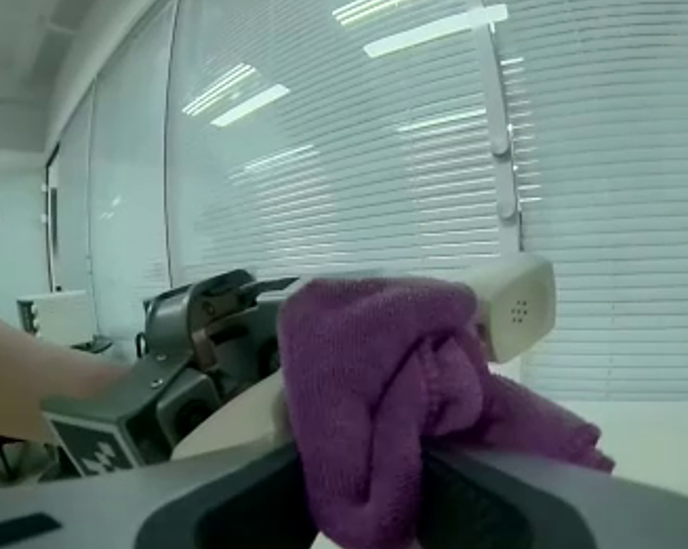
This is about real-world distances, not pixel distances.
The distance separating the spot at pixel x=282, y=17 and the spot at pixel x=314, y=99 is roughly 12.5in.
Measured from the camera, the purple cloth seen at x=371, y=402 is 3.4in away.
A string stretched from the spot at pixel x=394, y=158 to the purple cloth seen at x=371, y=402 would measure 23.4in.
